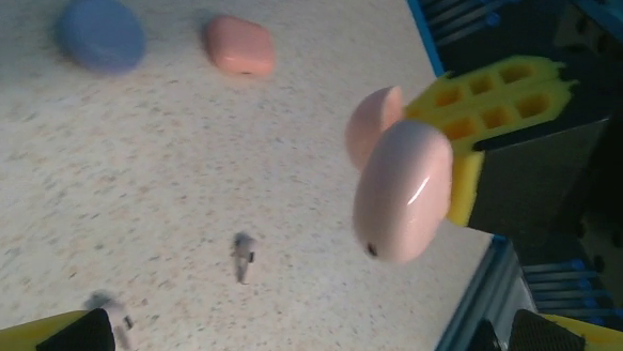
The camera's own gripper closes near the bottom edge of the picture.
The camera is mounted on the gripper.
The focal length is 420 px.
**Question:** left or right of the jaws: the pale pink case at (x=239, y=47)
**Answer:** From what I can see, left.

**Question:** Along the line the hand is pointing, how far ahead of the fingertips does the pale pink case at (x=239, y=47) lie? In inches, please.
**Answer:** Around 10.4 in forward.

